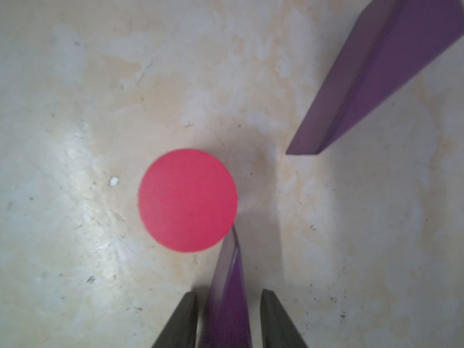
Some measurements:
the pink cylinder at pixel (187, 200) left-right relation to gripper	left
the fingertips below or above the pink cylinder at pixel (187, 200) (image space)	below
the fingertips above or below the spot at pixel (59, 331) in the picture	above
